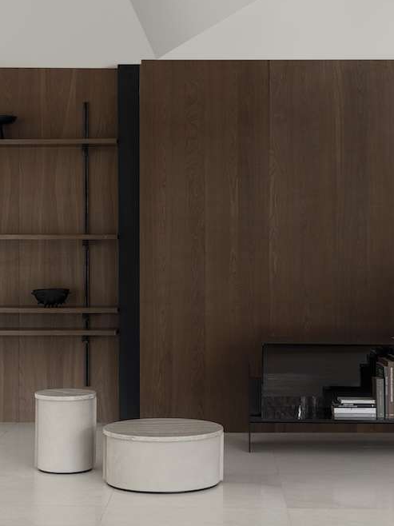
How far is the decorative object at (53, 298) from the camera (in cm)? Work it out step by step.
Edge pixels: (31, 292), (70, 292)
Physical size ≈ 27.4 cm
Size in pixels = 70 - 31 = 39 px
Focal length ≈ 1220 px
Depth = focal length × physical size / size in pixels = 1220 × 27.4 / 39 = 857.1 cm
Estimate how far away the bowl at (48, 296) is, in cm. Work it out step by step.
Edge pixels: (31, 293), (70, 293)
Physical size ≈ 27.2 cm
Size in pixels = 70 - 31 = 39 px
Depth = focal length × physical size / size in pixels = 1220 × 27.2 / 39 = 850.9 cm
